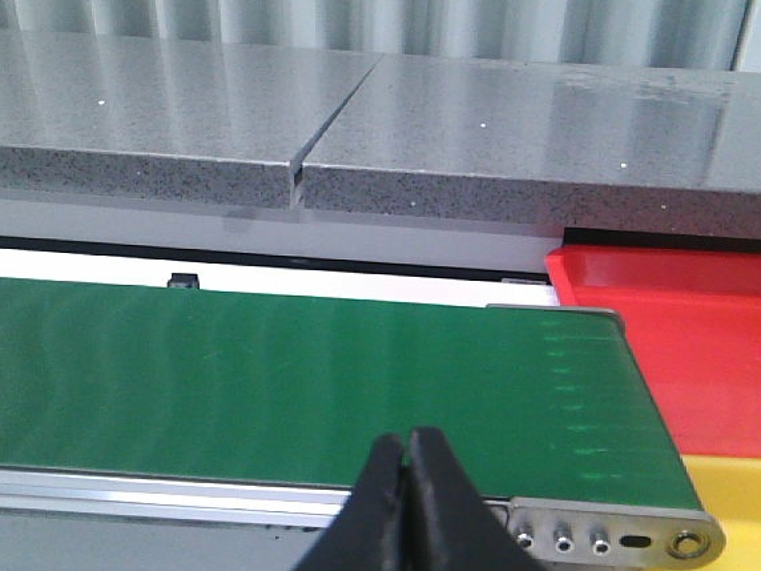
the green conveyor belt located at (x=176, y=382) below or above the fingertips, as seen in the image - Above
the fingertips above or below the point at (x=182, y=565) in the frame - Above
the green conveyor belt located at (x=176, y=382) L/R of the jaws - Left
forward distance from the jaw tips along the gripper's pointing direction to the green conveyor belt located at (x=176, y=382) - 6.9 in
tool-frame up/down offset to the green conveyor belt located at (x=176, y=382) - 2.8 in down
